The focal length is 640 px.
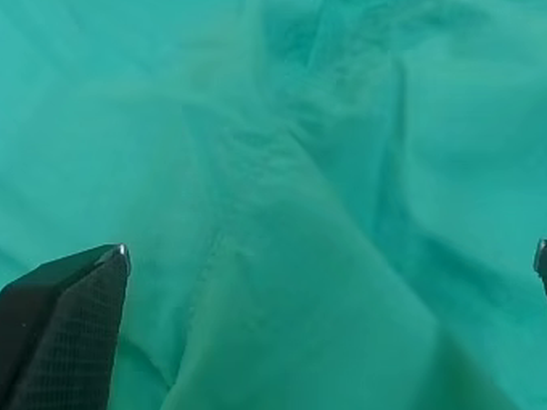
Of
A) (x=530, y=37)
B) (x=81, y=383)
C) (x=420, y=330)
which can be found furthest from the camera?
(x=530, y=37)

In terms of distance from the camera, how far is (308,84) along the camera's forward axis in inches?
6.18

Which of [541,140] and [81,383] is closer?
[81,383]

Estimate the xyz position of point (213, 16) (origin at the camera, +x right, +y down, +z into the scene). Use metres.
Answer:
(-0.016, -0.049, 0.166)

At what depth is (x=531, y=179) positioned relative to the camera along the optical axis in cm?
14.8

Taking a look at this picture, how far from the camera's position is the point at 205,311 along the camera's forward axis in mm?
119

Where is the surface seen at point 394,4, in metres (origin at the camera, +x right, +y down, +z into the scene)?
(0.033, -0.055, 0.172)

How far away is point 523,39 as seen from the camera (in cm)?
16.5

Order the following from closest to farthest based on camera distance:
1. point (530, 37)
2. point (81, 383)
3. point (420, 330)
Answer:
1. point (81, 383)
2. point (420, 330)
3. point (530, 37)

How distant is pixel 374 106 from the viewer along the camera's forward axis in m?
0.151

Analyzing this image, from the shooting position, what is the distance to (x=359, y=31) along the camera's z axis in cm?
16.7

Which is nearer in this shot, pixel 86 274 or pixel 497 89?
pixel 86 274

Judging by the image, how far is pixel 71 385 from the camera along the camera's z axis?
7.8 cm

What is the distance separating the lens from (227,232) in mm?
129

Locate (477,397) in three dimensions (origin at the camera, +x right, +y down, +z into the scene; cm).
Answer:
(3.7, 3.5, 11.3)

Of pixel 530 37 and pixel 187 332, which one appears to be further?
pixel 530 37

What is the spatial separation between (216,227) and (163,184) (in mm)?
15

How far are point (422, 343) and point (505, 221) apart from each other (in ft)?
0.132

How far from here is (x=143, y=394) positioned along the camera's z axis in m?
0.117

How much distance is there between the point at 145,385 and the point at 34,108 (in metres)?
0.069

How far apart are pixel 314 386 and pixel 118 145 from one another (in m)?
0.067

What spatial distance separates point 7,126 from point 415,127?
9.2 centimetres
